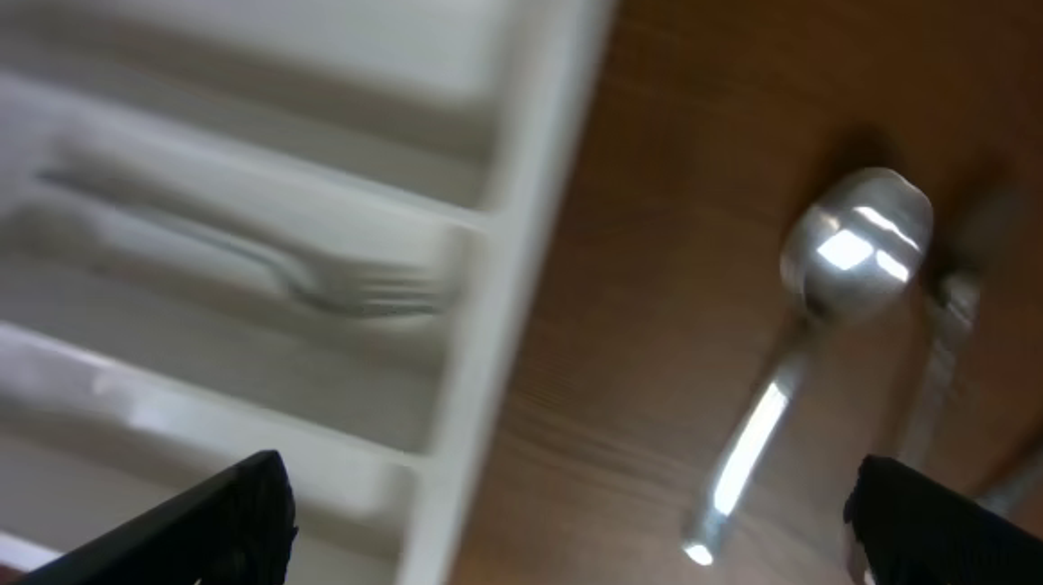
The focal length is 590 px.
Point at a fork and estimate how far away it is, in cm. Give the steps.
Position in the image: (353, 288)
Edge pixels: (38, 176), (435, 312)
Apparent size = sqrt((435 - 38)^2 + (312 - 176)^2) = 420 px
Physical size: about 20.7 cm
Distance from the camera = focal length * physical size / apparent size = 590 * 20.7 / 420 = 29.1 cm
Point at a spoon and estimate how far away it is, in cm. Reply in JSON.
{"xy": [858, 238], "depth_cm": 23.2}
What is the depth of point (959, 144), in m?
0.232
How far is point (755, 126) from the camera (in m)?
0.241
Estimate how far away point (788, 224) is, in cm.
24.7
